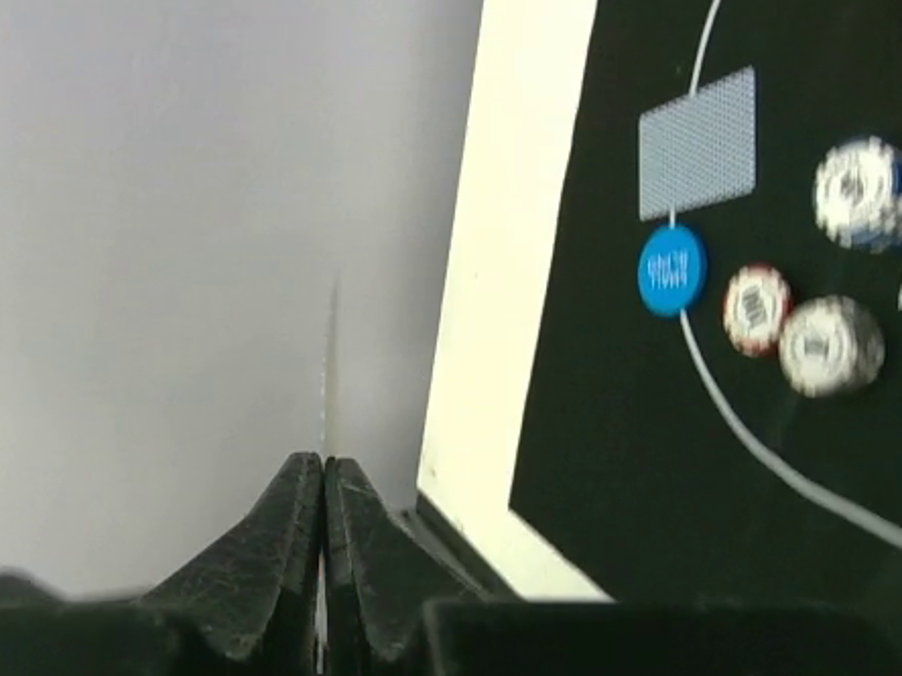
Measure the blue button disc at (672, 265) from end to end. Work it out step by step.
Physical span ~ 5.2 cm
Endpoints: (672, 224), (672, 315)
Span in pixels = 315 - 224 = 91 px
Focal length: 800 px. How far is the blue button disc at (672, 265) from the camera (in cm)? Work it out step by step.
Depth = focal length * physical span / span in pixels = 800 * 5.2 / 91 = 45.7 cm
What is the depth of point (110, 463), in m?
0.739
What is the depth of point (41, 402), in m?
0.704
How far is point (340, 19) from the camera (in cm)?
69.4
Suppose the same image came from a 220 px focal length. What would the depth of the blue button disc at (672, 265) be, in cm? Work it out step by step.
Depth = focal length * physical span / span in pixels = 220 * 5.2 / 91 = 12.6 cm
